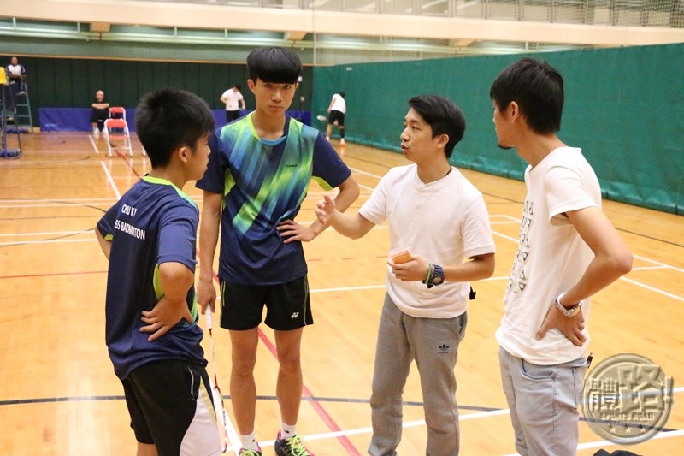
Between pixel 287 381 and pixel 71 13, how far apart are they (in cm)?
1948

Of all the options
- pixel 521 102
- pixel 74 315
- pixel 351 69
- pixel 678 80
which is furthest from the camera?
pixel 351 69

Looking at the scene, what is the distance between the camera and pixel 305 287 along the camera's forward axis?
2906mm

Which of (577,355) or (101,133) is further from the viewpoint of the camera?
(101,133)

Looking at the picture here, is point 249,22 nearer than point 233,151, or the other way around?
point 233,151

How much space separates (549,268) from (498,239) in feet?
19.9

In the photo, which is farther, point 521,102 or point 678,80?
point 678,80

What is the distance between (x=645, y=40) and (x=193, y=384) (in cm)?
1626

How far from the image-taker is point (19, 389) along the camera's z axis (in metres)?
3.80

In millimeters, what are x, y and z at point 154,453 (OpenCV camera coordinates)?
(-594, 712, 2213)

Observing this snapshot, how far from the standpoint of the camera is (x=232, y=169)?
2.76 meters

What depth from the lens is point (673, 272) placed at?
6.53m

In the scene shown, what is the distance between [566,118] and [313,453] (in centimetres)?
951

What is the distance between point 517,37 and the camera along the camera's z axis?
69.6ft

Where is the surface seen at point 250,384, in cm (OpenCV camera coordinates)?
(-39, 66, 294)

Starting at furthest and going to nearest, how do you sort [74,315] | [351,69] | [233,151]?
[351,69] > [74,315] > [233,151]

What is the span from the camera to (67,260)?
6734 mm

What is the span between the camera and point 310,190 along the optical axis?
1163cm

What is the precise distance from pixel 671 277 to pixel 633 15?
12.4 m

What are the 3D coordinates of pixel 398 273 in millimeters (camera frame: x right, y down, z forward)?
(180, 146, 2250)

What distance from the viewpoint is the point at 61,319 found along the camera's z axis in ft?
16.4

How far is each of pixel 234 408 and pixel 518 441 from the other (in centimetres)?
129

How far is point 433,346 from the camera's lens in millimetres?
2504
